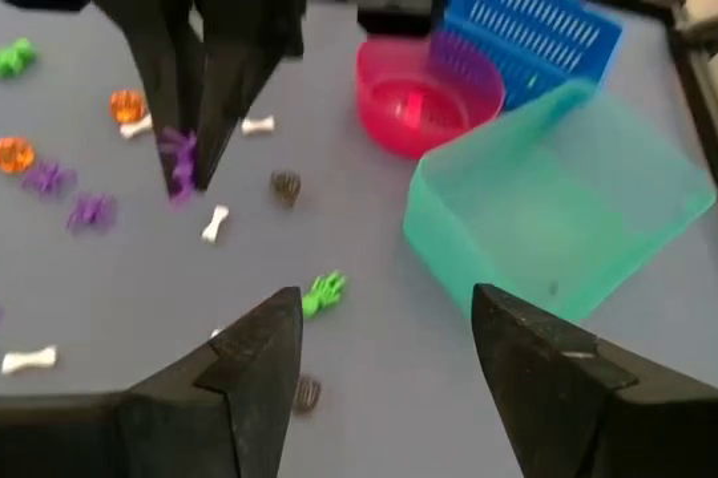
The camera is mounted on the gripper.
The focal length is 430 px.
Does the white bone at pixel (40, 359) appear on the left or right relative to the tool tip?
Left
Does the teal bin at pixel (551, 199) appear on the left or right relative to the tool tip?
Right
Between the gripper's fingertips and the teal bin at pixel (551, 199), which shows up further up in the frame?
The teal bin at pixel (551, 199)
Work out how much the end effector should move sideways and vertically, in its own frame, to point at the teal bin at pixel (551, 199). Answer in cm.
15.6 cm right, 3.6 cm down
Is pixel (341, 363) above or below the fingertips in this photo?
Below
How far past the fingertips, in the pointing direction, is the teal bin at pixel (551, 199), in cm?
Approximately 24.0 cm
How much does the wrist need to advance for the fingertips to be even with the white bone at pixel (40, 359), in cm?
Approximately 9.8 cm
